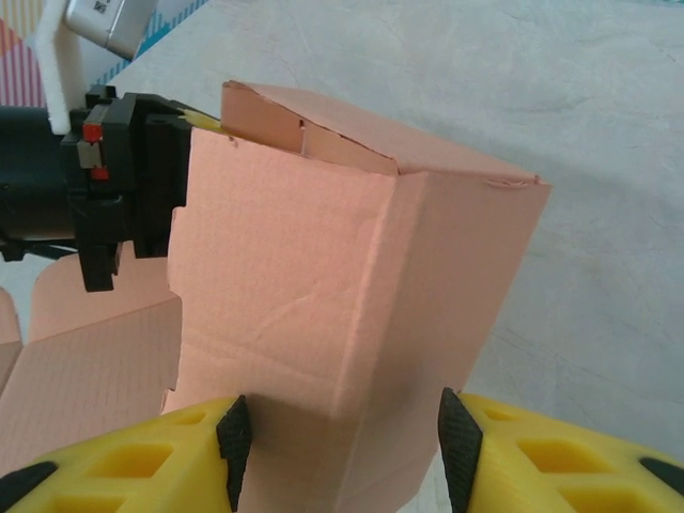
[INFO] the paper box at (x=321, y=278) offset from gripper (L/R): Left: 5 millimetres.
